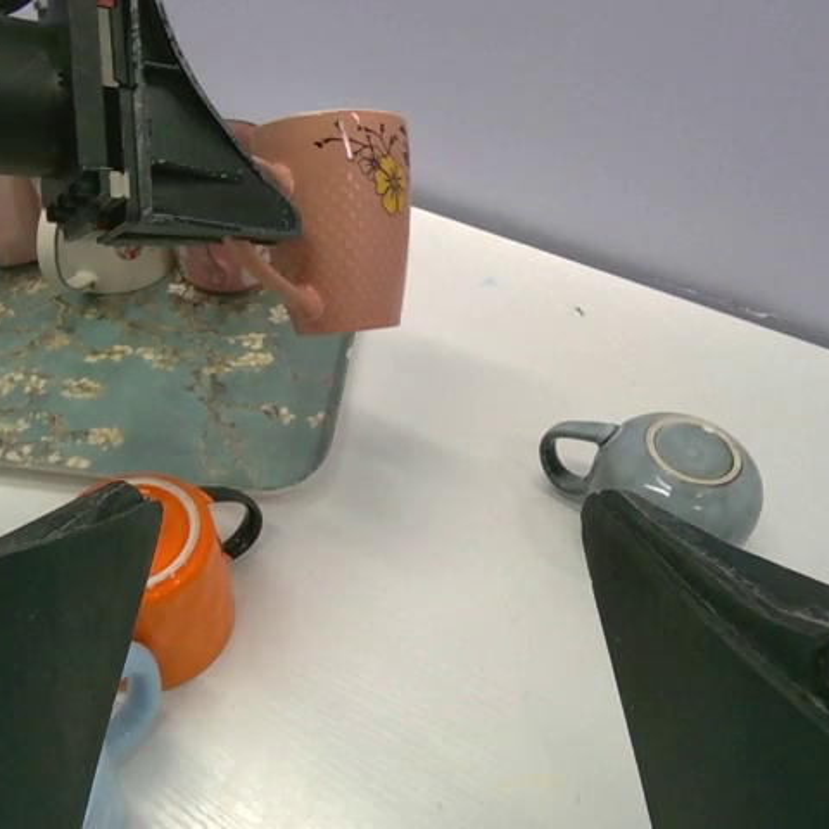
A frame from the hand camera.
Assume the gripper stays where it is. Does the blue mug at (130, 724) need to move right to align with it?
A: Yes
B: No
A
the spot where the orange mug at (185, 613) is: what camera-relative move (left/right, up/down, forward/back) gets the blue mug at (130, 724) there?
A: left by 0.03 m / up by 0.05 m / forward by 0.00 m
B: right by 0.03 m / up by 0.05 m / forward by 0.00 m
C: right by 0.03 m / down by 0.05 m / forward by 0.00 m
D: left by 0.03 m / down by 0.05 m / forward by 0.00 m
B
